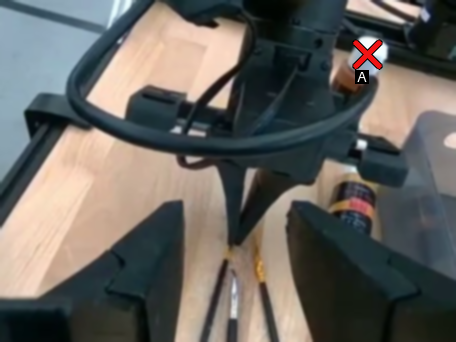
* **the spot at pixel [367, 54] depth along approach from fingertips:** 24.5 cm
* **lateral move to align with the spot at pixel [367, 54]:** Right: 13.1 cm
